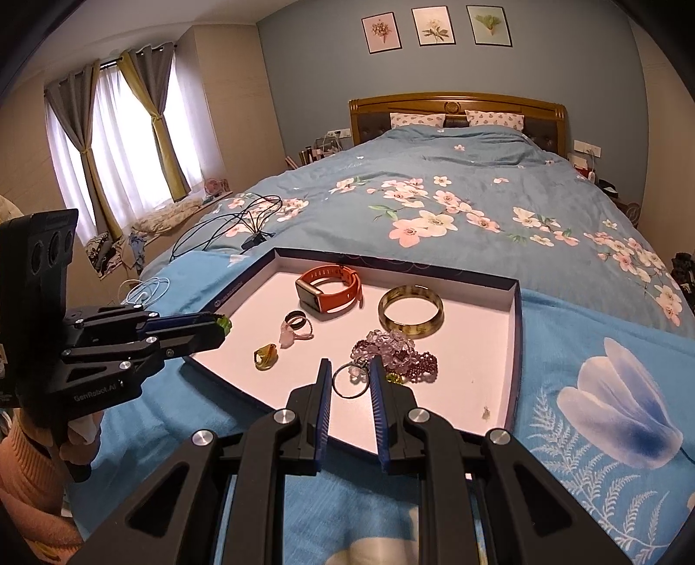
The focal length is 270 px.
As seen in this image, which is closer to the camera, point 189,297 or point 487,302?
point 487,302

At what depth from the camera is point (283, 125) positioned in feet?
7.838

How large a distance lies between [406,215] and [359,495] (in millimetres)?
513

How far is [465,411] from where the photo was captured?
6.45 inches

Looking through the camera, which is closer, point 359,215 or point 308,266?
point 308,266

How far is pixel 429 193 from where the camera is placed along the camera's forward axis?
683 millimetres

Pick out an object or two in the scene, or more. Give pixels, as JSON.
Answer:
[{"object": "silver ring", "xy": [351, 381]}]

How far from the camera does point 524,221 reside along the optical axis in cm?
58.0

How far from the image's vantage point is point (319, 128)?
2.250 metres

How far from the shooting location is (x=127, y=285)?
1520 mm

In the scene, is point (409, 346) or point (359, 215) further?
point (359, 215)

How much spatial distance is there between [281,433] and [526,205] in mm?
884

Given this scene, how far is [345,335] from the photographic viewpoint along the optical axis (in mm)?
242

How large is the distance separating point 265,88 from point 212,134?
854 millimetres

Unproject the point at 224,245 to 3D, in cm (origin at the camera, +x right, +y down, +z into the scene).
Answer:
(-37.6, -16.9, 73.5)

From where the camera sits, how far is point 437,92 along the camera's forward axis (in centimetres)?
152.1

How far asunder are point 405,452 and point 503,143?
1.802 meters

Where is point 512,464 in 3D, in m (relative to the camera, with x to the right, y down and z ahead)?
(0.045, 0.045, 0.053)
